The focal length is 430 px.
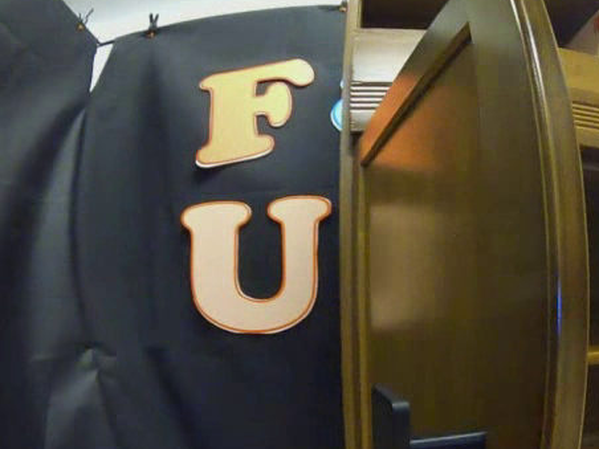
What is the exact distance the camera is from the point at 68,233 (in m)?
0.895

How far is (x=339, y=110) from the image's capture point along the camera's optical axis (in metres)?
0.973

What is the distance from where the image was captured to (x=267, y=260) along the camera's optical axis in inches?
35.75

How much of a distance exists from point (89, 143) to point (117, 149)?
8.3 cm

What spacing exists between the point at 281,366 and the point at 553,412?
33.18 inches

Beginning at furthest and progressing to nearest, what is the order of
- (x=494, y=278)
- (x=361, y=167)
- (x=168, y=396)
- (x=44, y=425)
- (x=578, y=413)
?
1. (x=168, y=396)
2. (x=44, y=425)
3. (x=361, y=167)
4. (x=494, y=278)
5. (x=578, y=413)

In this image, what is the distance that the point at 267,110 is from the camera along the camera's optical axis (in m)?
0.996

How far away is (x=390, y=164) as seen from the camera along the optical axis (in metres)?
0.300

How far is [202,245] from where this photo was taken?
3.089 feet

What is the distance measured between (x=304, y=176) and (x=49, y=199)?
591 millimetres

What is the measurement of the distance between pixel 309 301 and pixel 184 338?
1.026 ft

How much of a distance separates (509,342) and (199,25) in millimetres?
1320

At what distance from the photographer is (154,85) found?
1081 millimetres

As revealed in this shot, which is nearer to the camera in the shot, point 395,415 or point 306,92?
point 395,415

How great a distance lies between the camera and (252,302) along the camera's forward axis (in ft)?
2.948

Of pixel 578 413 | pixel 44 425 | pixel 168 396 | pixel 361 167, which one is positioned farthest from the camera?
pixel 168 396

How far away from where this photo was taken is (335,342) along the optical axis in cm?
86.2

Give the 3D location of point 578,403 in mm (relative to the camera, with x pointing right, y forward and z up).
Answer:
(80, 92, -56)

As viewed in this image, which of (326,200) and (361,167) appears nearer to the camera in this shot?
(361,167)

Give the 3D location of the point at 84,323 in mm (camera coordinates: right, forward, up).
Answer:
(-502, 858, -221)

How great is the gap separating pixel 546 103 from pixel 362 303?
0.277 meters

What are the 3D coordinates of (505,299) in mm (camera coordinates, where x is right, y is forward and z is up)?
(68, 127, -27)

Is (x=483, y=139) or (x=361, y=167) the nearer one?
(x=483, y=139)
